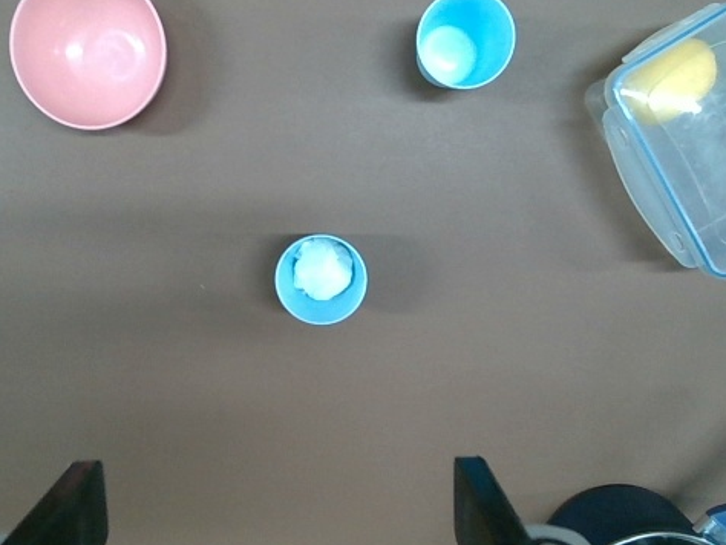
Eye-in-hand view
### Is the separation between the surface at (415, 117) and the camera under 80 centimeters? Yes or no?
Yes.

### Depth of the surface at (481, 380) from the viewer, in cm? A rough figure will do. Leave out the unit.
60

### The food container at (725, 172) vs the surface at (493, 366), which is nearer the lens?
food container at (725, 172)

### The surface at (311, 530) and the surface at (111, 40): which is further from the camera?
surface at (311, 530)

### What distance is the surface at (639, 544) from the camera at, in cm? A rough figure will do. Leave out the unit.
55

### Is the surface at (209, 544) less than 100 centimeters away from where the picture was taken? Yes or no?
Yes.

